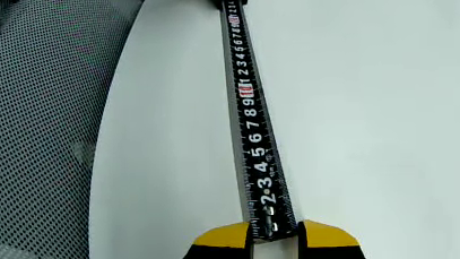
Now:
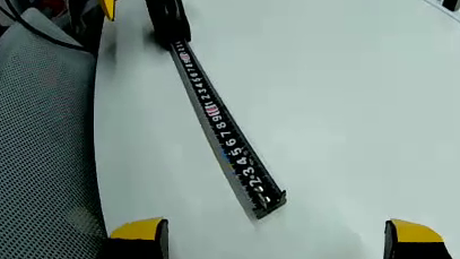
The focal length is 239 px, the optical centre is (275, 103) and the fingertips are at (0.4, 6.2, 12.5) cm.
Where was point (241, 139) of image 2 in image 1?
[269, 138]
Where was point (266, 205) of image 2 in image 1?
[271, 233]
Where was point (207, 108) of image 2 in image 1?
[241, 85]
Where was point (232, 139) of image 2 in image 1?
[257, 134]
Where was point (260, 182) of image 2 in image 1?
[274, 202]
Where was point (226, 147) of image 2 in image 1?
[248, 143]
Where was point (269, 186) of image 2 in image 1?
[283, 212]
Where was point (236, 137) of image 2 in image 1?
[264, 134]
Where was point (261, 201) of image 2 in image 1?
[267, 227]
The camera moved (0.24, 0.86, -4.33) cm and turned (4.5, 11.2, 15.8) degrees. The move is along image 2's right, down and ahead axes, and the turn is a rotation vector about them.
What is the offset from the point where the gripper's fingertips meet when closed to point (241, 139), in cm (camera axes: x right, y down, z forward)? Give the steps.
Same point in image 1: (269, 138)
Lens distortion: small
Without the rotation = (269, 138) rotated by (-4.5, -11.2, -15.8) degrees = (234, 165)
Parallax in y = 165 − 139 = 26 px
Pixels from centre = 165 − 103 = 62 px
Depth = (focal length × move down − pixels from centre × move ahead) / parallax = (239 × 0.86 − 62 × (-4.33)) / 26 = (205.54 − (-268.46)) / 26 = 474 / 26 = 18.2 cm
Right of the camera = (x − centre x) × depth / focal length = (241 − 275) × 18.2 / 239 = -2.6 cm
Down from the camera = (y − centre y) × depth / focal length = (139 − 103) × 18.2 / 239 = 2.7 cm
Offset = (right, down, depth) − fingertips = (-2.6, 2.7, 18.2) − (0.4, 6.2, 12.5) = (-3.0, -3.5, 5.7) cm
If I closed now, would that point be between the fingertips? no
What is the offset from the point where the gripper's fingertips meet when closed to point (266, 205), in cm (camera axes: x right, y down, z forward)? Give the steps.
Same point in image 1: (271, 233)
Lens distortion: large, but it mostly cancels out here
Without the rotation = (271, 233) rotated by (-4.5, -11.2, -15.8) degrees = (264, 262)
Parallax in y = 262 − 205 = 57 px
Pixels from centre = 262 − 103 = 159 px
Depth = (focal length × move down − pixels from centre × move ahead) / parallax = (239 × 0.86 − 159 × (-4.33)) / 57 = (205.54 − (-688.47)) / 57 = 894.01 / 57 = 15.7 cm
Right of the camera ≈ -0.6 cm
Down from the camera ≈ 7.1 cm
Offset = (right, down, depth) − fingertips = (-0.6, 7.1, 15.7) − (0.4, 6.2, 12.5) = (-1.0, 0.9, 3.2) cm
If I closed now, would that point be between the fingertips? no
